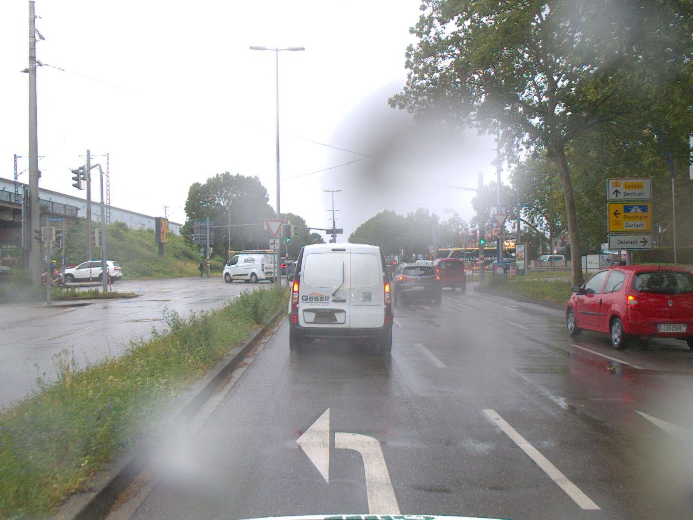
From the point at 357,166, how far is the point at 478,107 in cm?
2093

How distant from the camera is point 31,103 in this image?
31765 mm

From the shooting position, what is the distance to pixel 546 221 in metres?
23.9

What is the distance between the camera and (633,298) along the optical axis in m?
12.3

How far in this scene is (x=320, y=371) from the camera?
1102 cm

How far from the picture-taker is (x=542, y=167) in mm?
23790

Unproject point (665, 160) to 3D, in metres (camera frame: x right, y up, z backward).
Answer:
(13.28, 3.93, -29.21)

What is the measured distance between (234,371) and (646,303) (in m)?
7.14

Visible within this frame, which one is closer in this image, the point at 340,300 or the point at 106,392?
the point at 106,392

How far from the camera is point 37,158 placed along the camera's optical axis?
31.9 metres

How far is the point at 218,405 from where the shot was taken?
7.52 metres

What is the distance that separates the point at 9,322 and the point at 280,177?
1280cm

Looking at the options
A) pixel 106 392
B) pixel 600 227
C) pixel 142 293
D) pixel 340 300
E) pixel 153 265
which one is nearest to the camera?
pixel 106 392

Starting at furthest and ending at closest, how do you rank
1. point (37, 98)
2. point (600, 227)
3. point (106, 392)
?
point (37, 98)
point (600, 227)
point (106, 392)

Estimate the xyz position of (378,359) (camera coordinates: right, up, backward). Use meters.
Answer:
(0.51, -1.49, -11.04)

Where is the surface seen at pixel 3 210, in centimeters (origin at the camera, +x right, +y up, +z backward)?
(-2865, 392, -5821)

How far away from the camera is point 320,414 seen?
10859mm

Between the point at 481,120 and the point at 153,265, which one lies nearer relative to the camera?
the point at 481,120

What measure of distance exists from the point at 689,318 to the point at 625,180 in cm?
1214

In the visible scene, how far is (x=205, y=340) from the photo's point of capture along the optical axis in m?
9.90

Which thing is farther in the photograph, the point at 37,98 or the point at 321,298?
the point at 37,98

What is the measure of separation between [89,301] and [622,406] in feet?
90.2

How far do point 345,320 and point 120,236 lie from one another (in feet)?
226
